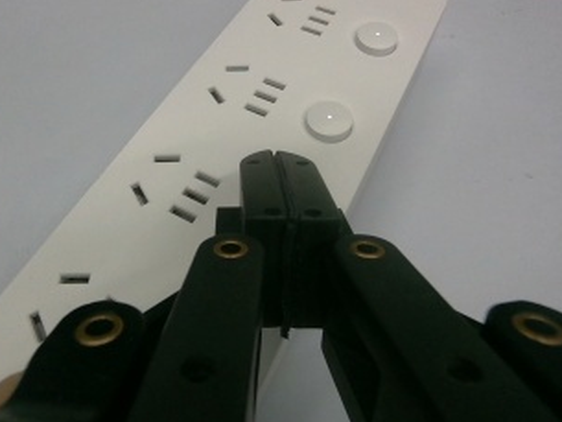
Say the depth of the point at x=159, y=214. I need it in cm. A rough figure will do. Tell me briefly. 11 cm.
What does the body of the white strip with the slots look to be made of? White plastic
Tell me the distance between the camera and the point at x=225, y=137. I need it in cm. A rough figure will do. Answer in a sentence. The point at x=225, y=137 sits about 12 cm away.
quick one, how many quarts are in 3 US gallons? 12 quarts
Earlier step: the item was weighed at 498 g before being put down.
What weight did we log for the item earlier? 498 g
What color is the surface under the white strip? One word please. Gray
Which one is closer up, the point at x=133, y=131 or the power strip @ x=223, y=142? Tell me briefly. The power strip @ x=223, y=142, it seems.
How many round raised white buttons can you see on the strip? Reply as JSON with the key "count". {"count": 2}
